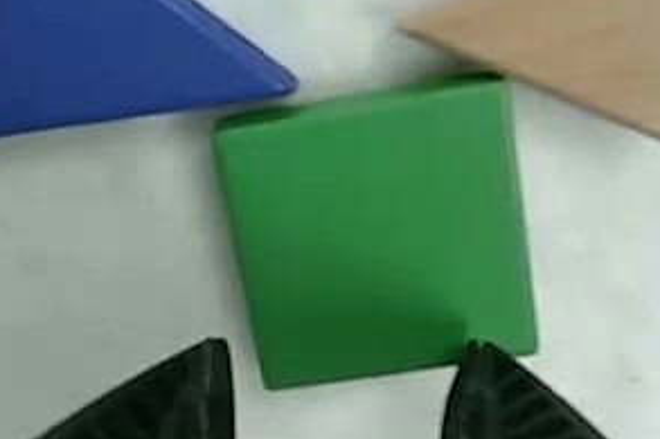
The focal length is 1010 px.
Operator: If a finger tracing straight across the picture must touch the green square before the dark blue triangle at <25, 23>, does it start from the right or left?
A: right
B: left
Robot: A: right
Operator: Someone directly in front of the camera, looking back at it, wants to face the dark blue triangle at <25, 23>. Should they turn left or right?
A: left
B: right
Robot: B: right
Operator: If the tan triangle at <616, 28> were packed so it is in the same image column as the green square, would that mean pushing it right?
A: no
B: yes
Robot: A: no
Operator: If the photo is revealed on screen with an upward wipe, which of the green square or the tan triangle at <616, 28> shows up first?
A: the green square
B: the tan triangle
Robot: A: the green square
Operator: Would the tan triangle at <616, 28> get closer to the centre if the camera's view shifted left?
A: yes
B: no
Robot: B: no
